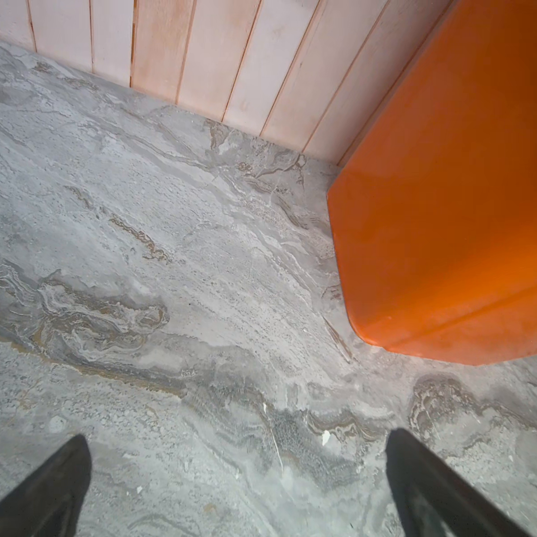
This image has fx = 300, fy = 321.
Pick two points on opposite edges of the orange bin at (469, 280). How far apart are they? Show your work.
Real size ≈ 32.3 cm
Edges: (423, 48), (515, 358)
Size in the image = sqrt((515 - 423)^2 + (358 - 48)^2) = 323 px
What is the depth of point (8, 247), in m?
0.25
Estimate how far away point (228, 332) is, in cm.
28.4
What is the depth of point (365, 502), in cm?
25.6
